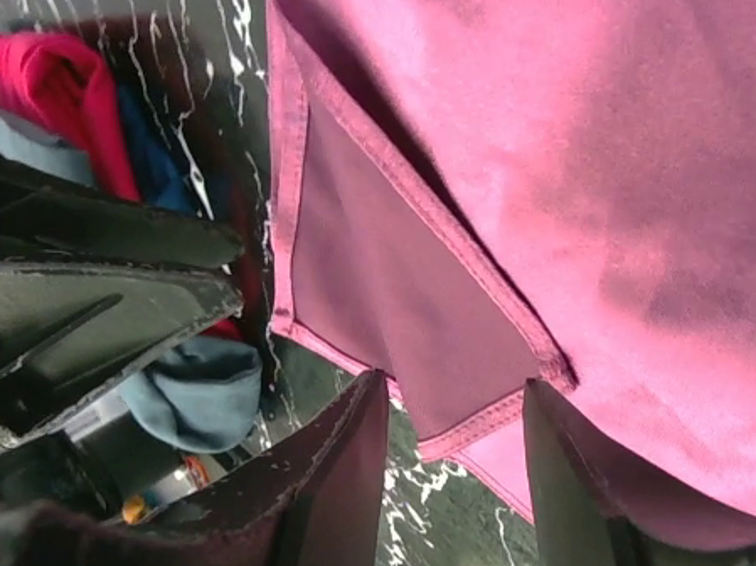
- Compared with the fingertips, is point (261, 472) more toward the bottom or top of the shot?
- Bottom.
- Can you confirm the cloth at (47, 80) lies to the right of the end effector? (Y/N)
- N.
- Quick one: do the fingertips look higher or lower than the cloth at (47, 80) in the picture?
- Lower.
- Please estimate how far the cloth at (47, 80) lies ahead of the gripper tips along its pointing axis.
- 173 millimetres.
